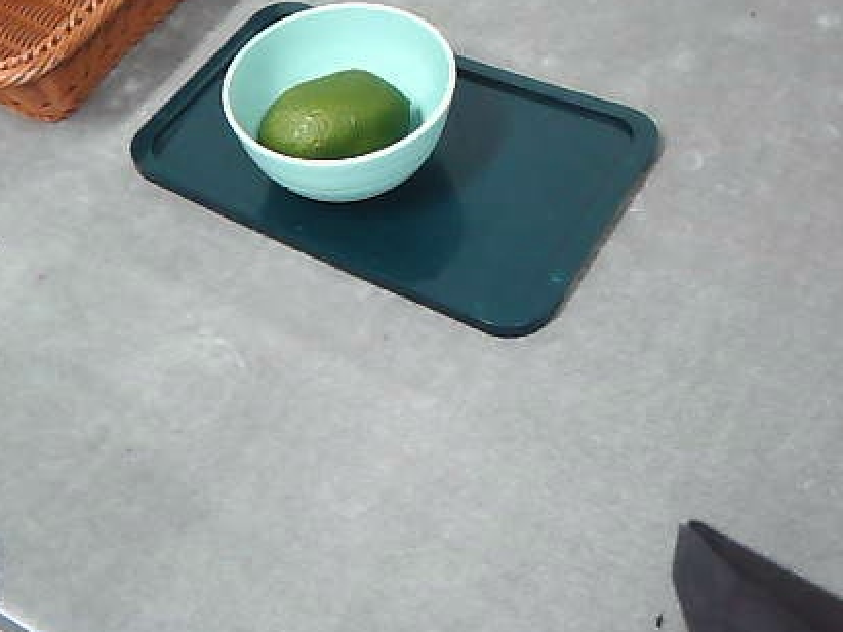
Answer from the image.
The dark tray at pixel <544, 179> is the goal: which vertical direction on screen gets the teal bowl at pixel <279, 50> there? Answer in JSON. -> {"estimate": "down"}
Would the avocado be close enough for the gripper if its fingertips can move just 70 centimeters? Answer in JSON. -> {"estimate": true}
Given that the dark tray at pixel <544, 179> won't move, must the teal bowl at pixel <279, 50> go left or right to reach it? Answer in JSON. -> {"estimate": "right"}
